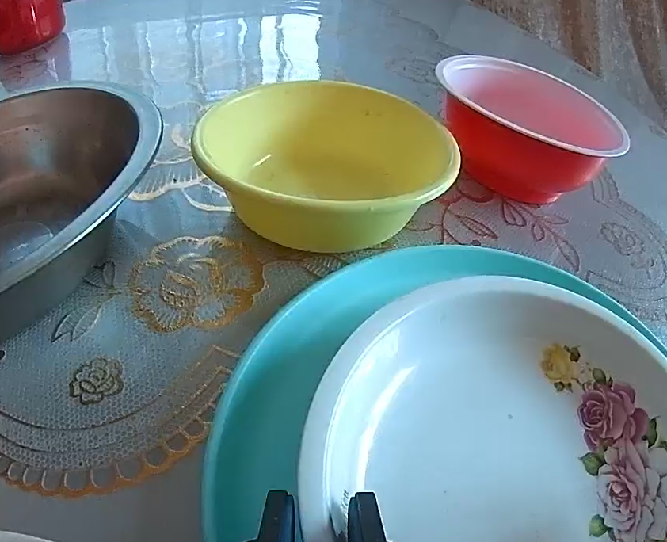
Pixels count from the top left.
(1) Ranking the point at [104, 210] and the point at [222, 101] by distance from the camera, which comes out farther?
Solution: The point at [222, 101]
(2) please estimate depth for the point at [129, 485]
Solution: 132 millimetres
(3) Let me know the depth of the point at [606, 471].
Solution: 139 millimetres
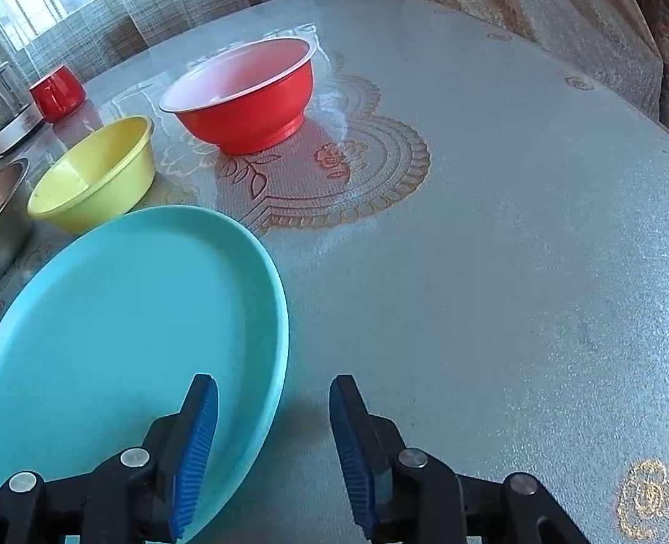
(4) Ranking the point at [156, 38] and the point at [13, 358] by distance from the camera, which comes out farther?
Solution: The point at [156, 38]
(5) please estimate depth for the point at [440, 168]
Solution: 207 millimetres
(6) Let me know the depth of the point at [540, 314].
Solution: 141 millimetres
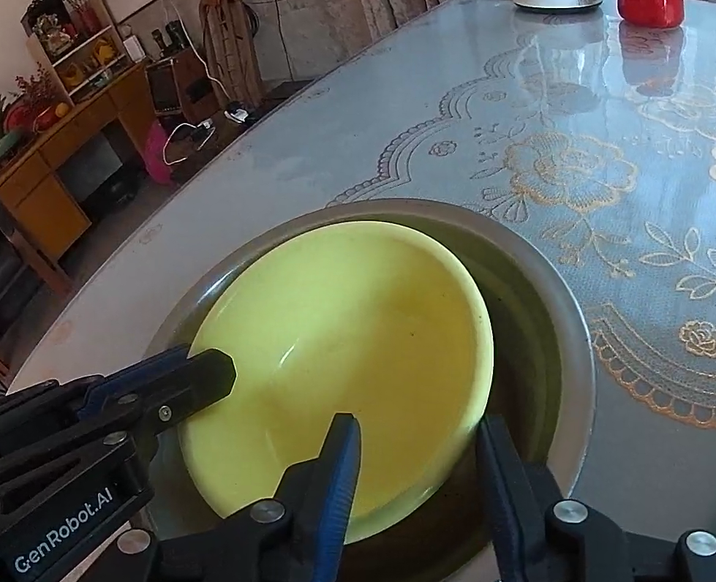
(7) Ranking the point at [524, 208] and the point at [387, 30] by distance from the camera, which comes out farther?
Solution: The point at [387, 30]
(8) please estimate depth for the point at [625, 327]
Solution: 174 millimetres
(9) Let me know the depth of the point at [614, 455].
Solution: 140 millimetres
